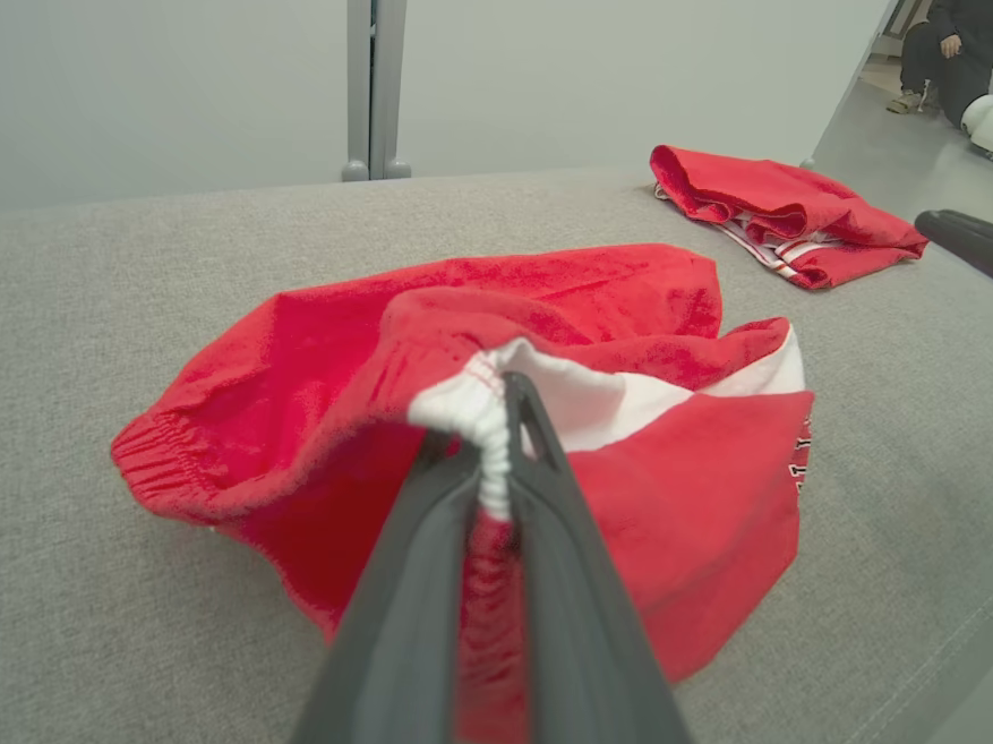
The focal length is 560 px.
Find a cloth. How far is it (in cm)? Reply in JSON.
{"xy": [782, 210], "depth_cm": 43.0}
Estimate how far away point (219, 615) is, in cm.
18.8
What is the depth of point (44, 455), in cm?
21.8
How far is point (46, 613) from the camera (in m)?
0.18
